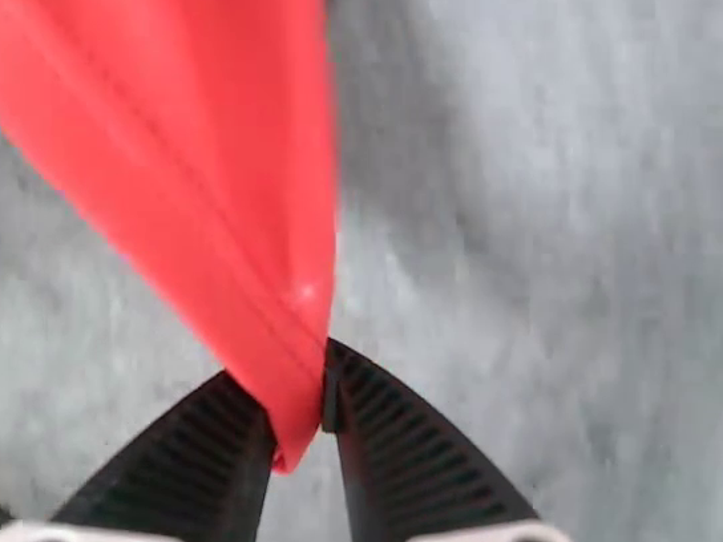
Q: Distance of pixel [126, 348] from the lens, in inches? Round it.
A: ~8 in
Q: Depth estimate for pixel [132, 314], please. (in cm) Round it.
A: ~21 cm
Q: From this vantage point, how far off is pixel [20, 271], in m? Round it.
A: ~0.20 m
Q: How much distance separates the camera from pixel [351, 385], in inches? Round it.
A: ~5 in
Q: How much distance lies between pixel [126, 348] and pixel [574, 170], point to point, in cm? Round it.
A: ~16 cm
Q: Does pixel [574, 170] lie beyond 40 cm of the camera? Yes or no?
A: no
